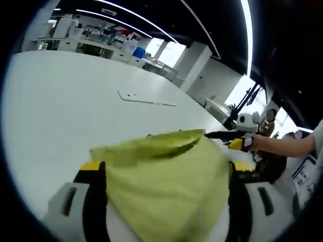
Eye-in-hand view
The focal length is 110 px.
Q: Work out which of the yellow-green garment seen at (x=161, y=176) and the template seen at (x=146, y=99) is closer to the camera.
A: the yellow-green garment
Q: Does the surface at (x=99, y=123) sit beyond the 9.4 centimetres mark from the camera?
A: yes
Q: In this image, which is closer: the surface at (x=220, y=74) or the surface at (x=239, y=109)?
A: the surface at (x=239, y=109)
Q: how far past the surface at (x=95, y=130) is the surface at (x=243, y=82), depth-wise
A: 359.4 centimetres
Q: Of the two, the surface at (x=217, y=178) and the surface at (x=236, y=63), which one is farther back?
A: the surface at (x=236, y=63)
